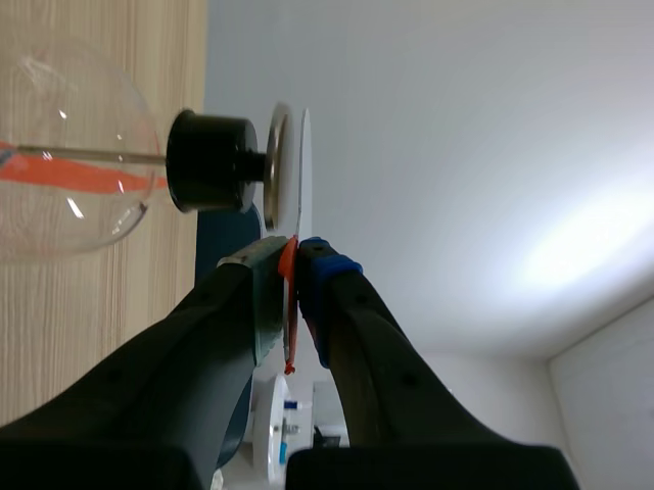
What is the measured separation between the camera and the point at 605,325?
2.217 m

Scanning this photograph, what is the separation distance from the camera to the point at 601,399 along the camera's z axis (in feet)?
7.249

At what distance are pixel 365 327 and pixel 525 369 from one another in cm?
304.2

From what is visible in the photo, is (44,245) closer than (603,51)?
Yes

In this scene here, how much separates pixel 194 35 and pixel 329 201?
37.86 inches

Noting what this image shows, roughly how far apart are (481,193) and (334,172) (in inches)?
20.04

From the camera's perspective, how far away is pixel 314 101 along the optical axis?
1.063m

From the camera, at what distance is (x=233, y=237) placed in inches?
23.65

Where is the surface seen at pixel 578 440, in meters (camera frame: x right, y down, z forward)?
(1.464, 1.180, 2.352)

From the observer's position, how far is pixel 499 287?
6.319ft

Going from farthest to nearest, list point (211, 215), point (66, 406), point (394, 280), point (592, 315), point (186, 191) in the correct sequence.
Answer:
1. point (592, 315)
2. point (394, 280)
3. point (211, 215)
4. point (186, 191)
5. point (66, 406)

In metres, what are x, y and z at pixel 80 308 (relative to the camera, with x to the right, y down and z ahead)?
(-0.180, 0.047, 0.282)

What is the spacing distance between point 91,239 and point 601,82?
1182mm

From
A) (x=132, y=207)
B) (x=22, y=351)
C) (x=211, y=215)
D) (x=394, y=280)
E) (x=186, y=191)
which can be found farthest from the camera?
(x=394, y=280)

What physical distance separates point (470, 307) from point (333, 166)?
124.9 centimetres

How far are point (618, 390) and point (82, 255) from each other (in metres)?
2.609

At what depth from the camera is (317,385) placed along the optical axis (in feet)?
8.863

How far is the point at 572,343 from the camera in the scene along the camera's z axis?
8.017 feet

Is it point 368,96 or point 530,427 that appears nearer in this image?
point 368,96

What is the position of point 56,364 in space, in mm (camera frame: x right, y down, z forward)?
(-181, 80, 258)

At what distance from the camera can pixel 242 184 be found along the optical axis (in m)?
0.146

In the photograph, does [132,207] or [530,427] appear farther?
[530,427]

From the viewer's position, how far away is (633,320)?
6.709 feet
